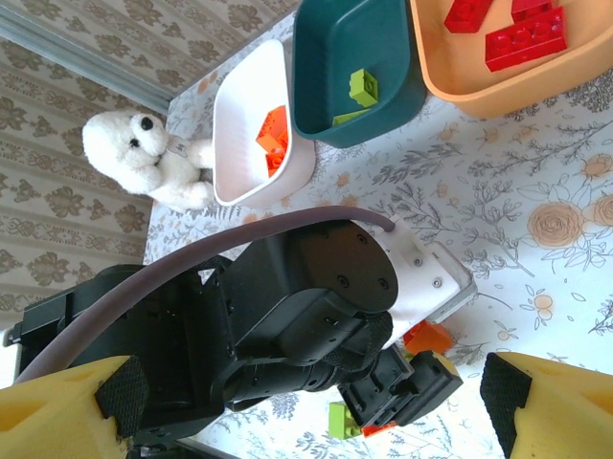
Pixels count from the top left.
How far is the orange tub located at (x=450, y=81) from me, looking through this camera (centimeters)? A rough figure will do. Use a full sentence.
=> The camera sees the orange tub located at (x=450, y=81) at a depth of 38 cm.
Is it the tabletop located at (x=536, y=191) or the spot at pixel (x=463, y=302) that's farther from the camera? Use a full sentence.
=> In this photo, of the tabletop located at (x=536, y=191) and the spot at pixel (x=463, y=302), the more distant one is the tabletop located at (x=536, y=191).
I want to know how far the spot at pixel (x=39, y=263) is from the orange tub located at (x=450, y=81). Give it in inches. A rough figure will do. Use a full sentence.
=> Taking depth into account, the spot at pixel (x=39, y=263) and the orange tub located at (x=450, y=81) are 31 in apart.
